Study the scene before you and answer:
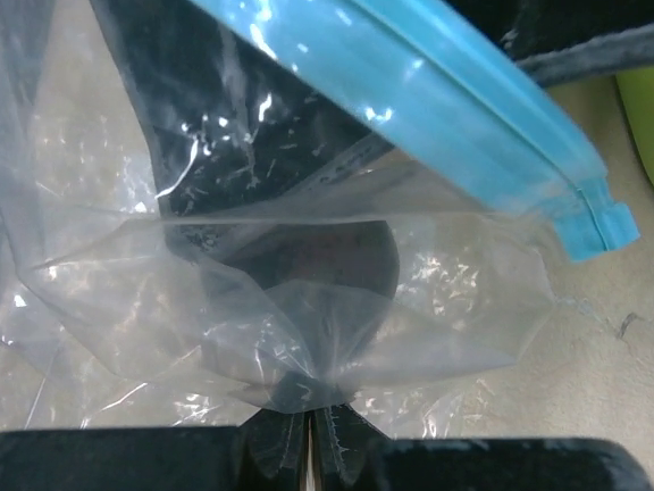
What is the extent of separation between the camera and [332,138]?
8.2cm

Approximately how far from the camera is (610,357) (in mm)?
204

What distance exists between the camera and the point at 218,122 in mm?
87

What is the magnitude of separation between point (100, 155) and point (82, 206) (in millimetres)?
22

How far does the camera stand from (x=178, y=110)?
0.087 meters

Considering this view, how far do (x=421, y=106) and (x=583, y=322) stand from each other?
0.174 m

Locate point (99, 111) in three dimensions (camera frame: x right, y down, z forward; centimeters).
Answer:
(-9.0, -5.3, 19.4)

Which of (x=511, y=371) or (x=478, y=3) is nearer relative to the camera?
(x=478, y=3)

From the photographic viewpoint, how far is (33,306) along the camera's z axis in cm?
19.3

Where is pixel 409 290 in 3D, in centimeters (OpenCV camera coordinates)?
(3.3, 1.8, 19.9)

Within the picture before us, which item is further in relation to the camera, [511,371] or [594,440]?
[511,371]

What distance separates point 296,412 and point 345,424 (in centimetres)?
1.3

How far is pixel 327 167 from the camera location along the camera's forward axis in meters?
0.086

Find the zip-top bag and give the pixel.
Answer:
(167, 263)

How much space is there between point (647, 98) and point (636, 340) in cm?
9.7

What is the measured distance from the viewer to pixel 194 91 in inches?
3.31

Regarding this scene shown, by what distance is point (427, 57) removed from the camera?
0.204 feet

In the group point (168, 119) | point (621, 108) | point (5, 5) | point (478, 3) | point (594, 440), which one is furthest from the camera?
point (621, 108)
